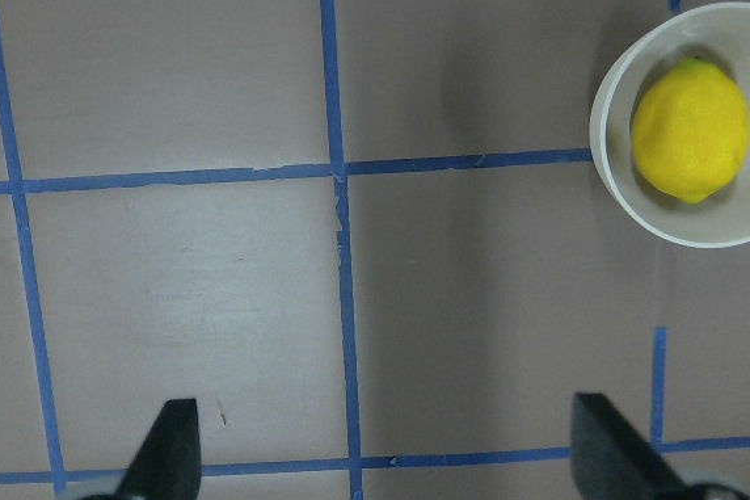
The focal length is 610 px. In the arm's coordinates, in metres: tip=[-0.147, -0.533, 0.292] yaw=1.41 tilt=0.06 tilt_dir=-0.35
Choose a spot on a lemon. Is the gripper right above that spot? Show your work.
Lemon: pixel (690, 118)
Spot straight below the gripper: (355, 201)
Error right in the image ~ 0.211 m
Error up in the image ~ 0.062 m
Image right, in the arm's axes = (cos(yaw), sin(yaw)) = (cos(1.41), sin(1.41)) = (0.160, 0.987)
Image up, in the arm's axes = (-sin(yaw), cos(yaw)) = (-0.987, 0.160)
Move = error right * image right + error up * image up = 0.211 * (0.160, 0.987) + 0.062 * (-0.987, 0.160) = (-0.027, 0.218) m
New position = tip + move = (-0.147, -0.533) + (-0.027, 0.218) = (-0.174, -0.315) m
Distance to move = sqrt((-0.027)**2 + 0.218**2) = 0.220 m
Lined up (within 0.02 m)? 0.220 >= 0.02, so no
